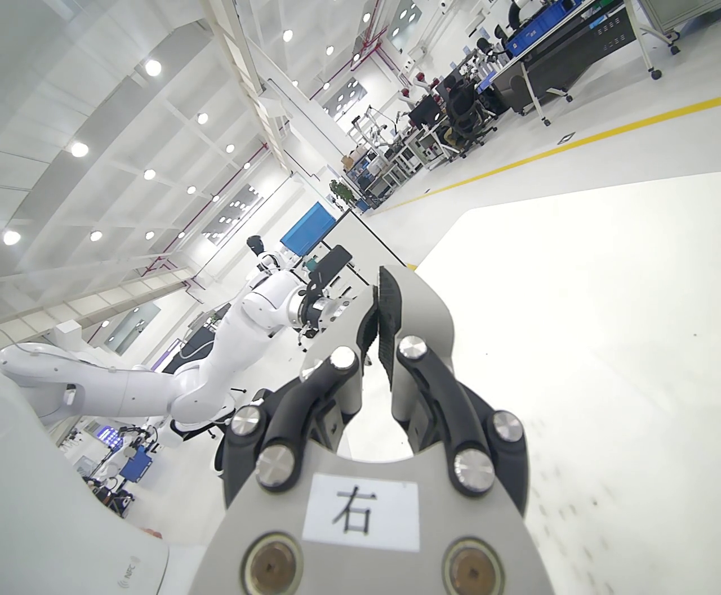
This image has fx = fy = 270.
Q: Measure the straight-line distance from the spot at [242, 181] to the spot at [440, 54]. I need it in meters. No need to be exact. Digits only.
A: 4.6
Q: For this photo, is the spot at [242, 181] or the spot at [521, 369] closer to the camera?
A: spot at [521, 369]
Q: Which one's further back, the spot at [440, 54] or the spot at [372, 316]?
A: spot at [440, 54]
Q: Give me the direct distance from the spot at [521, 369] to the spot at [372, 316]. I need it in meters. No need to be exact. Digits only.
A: 0.3
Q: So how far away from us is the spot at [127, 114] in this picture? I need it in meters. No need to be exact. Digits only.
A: 2.9
